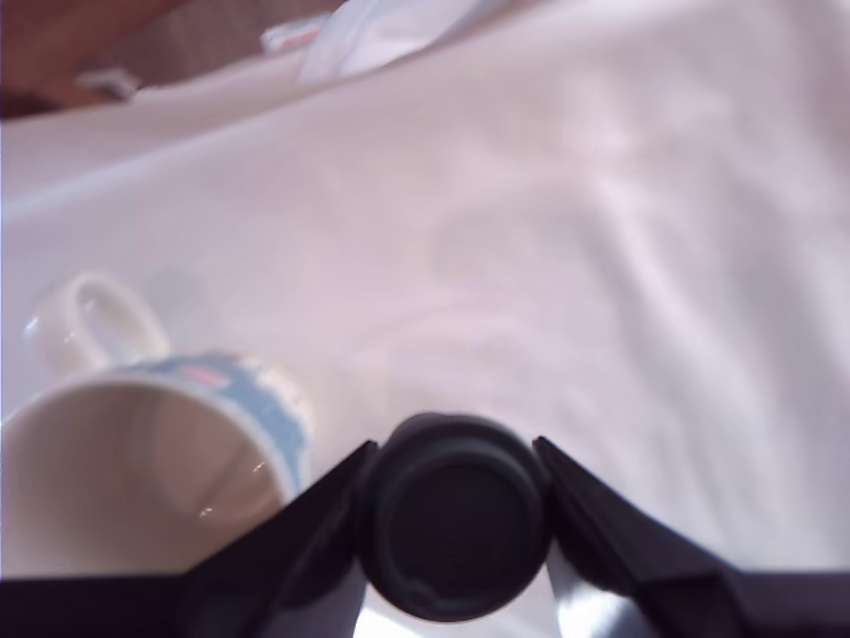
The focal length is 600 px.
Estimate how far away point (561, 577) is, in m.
0.11
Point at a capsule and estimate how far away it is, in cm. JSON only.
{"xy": [457, 515], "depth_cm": 9.8}
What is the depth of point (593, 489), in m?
0.10
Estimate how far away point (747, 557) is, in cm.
25.6
